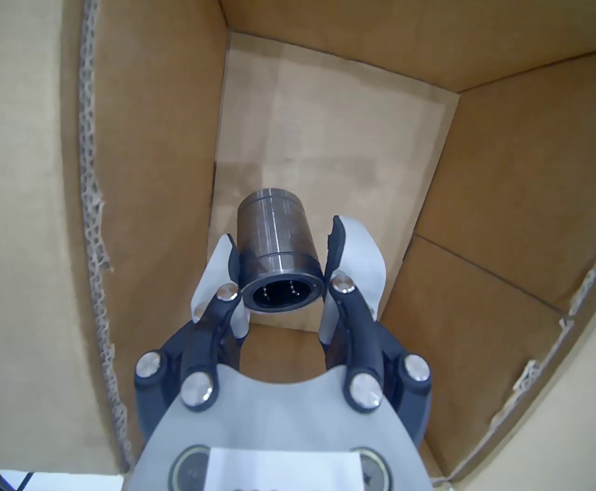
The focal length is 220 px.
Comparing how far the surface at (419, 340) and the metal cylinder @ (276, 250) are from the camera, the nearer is the metal cylinder @ (276, 250).
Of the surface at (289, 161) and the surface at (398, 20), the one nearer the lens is the surface at (398, 20).
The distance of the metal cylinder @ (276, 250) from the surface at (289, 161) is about 12.7 cm.
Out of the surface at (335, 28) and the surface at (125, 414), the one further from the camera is the surface at (335, 28).
